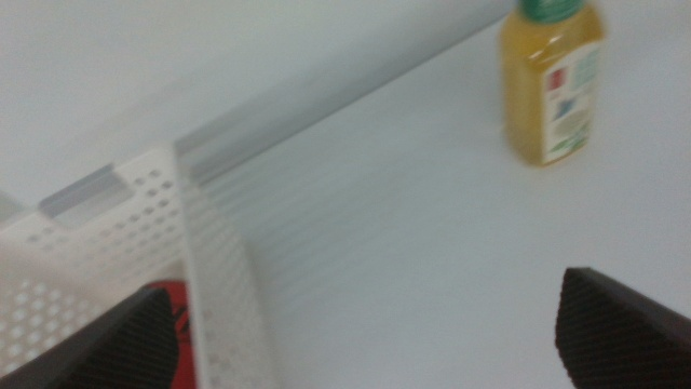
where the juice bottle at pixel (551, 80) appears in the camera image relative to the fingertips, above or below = above
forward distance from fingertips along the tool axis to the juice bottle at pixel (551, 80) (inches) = 10
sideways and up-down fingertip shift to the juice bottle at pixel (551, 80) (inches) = 6 to the right, 1 up
